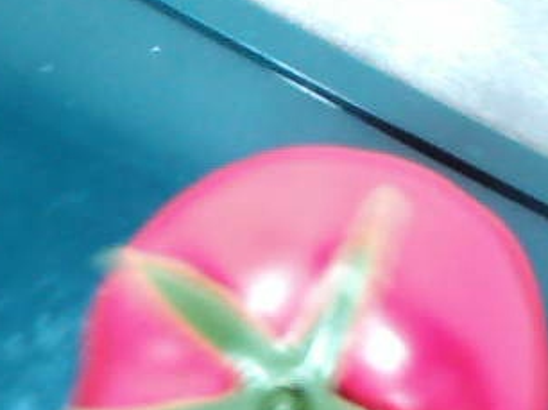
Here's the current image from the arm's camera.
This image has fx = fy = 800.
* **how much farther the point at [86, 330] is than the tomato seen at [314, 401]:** 7 centimetres.
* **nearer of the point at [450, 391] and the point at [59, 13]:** The point at [450, 391].
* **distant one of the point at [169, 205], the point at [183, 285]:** The point at [169, 205].
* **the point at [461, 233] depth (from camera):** 11 centimetres.
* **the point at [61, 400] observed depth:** 17 centimetres.
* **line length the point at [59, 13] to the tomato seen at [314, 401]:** 12 centimetres.
